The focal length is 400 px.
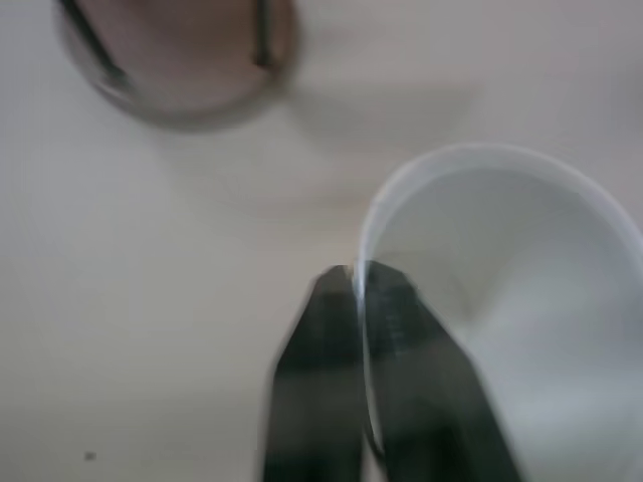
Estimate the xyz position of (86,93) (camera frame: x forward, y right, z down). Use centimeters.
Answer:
(17.4, -10.2, -6.5)

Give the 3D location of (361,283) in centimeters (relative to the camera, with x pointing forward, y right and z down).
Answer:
(8.5, 1.0, 0.9)

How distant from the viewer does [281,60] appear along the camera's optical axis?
0.187 m

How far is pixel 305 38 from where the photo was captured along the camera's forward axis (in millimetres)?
190

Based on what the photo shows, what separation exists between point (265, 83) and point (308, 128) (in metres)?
0.030

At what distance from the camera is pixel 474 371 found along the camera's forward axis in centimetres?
6.6

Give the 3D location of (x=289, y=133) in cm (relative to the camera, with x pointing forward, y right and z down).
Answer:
(17.9, -1.2, -4.9)

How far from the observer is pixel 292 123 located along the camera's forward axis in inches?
7.08

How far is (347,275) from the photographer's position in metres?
0.085

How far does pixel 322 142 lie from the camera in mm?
179

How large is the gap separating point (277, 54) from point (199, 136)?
55 mm

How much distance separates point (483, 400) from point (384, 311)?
0.021 m

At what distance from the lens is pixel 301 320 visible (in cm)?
7.4

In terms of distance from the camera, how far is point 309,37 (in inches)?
7.51

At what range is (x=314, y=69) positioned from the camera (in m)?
0.187
